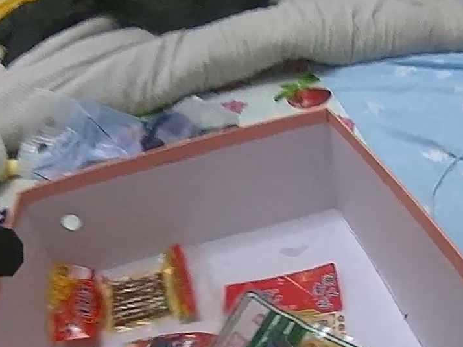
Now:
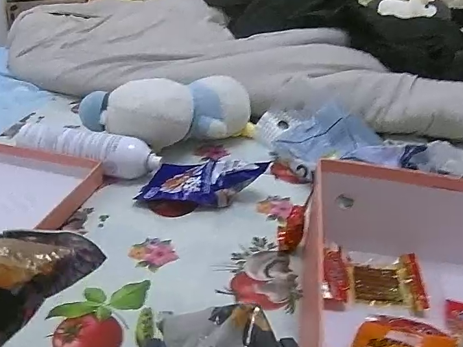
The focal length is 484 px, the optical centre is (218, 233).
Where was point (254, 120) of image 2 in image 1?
[14, 156]
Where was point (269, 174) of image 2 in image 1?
hidden
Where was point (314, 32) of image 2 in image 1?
[71, 31]
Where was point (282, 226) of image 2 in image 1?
hidden
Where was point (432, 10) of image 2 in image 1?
out of view
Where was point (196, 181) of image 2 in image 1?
out of view
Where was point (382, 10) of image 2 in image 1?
out of view
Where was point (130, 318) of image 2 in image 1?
out of view
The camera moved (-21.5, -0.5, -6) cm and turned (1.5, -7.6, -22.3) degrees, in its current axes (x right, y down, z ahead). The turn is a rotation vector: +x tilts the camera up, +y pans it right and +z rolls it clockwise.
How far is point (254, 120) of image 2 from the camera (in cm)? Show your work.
Same point in image 1: (14, 156)
Lens distortion: too large to triangulate
Depth by eye ≈ 80.8 cm
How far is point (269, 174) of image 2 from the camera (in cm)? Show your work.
Same point in image 1: hidden, so can't triangulate
Depth by eye ≈ 70.0 cm
